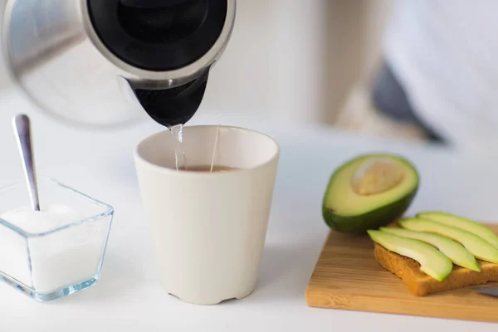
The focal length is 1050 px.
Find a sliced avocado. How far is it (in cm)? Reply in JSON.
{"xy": [441, 245], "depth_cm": 65.3}
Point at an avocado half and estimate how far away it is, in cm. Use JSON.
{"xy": [369, 192], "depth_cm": 71.8}
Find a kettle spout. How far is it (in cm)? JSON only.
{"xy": [169, 100], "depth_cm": 63.3}
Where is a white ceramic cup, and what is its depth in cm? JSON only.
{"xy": [208, 210], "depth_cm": 60.6}
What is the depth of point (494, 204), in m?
0.797
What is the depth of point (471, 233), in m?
0.668
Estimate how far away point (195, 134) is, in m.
0.665
